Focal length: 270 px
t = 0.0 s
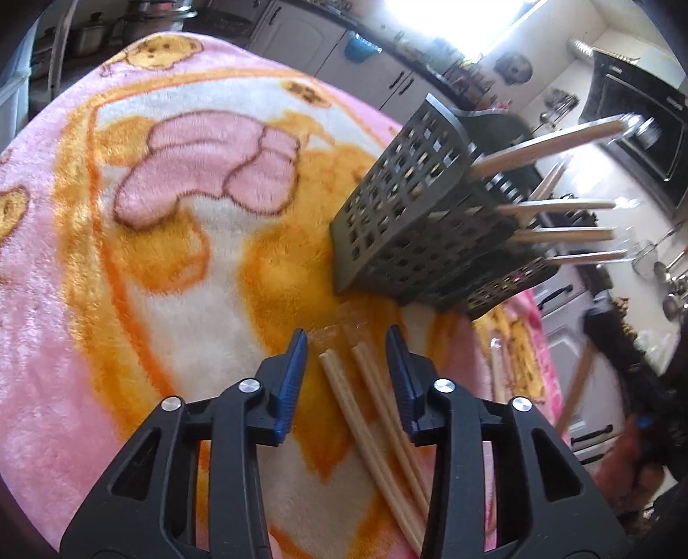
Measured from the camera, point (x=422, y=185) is twelve centimetres away.
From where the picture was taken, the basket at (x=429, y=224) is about thirteen centimetres away.
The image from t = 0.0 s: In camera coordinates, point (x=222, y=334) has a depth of twelve centimetres.
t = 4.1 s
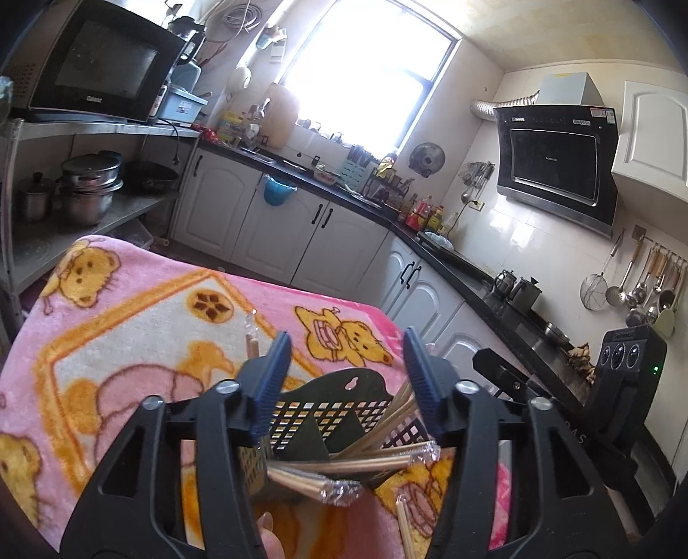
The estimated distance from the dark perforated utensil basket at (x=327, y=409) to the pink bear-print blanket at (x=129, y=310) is thirty-three centimetres.
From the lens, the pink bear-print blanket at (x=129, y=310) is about thirty-one centimetres away.
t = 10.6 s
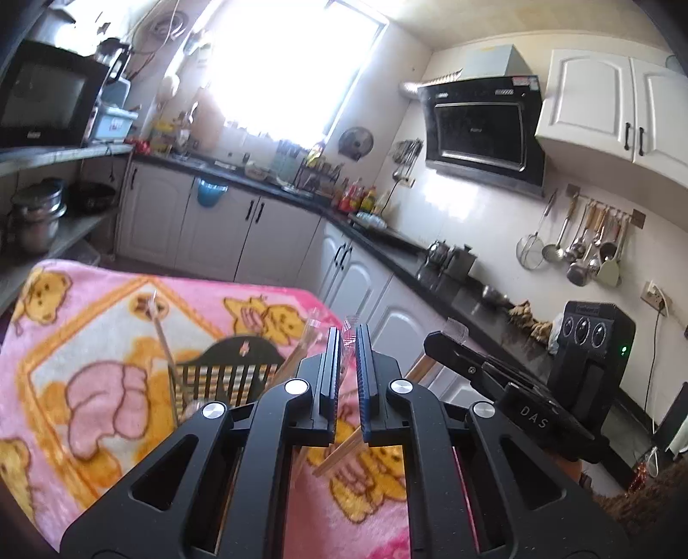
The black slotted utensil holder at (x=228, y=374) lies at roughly twenty-seven centimetres from the camera.
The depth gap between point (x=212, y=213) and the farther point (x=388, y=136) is seventy-four centimetres.
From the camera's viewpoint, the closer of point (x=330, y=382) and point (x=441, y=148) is point (x=330, y=382).
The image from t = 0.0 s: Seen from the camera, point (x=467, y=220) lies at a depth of thirteen centimetres.
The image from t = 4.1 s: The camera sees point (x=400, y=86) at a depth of one hundred seventy-nine centimetres.
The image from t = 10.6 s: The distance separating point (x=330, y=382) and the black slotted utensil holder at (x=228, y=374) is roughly twenty-four centimetres.
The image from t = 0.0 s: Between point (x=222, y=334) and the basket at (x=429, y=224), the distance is twelve centimetres.
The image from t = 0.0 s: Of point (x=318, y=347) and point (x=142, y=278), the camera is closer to point (x=142, y=278).
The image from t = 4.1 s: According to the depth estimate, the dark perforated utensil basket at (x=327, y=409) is twenty-three centimetres from the camera.
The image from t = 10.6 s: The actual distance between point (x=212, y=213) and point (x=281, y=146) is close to eighty-five centimetres.
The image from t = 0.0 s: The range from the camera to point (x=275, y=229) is seventeen centimetres.
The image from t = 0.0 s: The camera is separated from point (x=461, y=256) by sixteen centimetres.
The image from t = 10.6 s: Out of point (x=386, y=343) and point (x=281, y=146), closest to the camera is point (x=386, y=343).
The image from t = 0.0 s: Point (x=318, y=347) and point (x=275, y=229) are eight centimetres apart.
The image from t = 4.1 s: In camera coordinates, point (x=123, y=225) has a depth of eighty-four centimetres.
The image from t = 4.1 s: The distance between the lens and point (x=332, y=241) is one hundred fifty-seven centimetres.
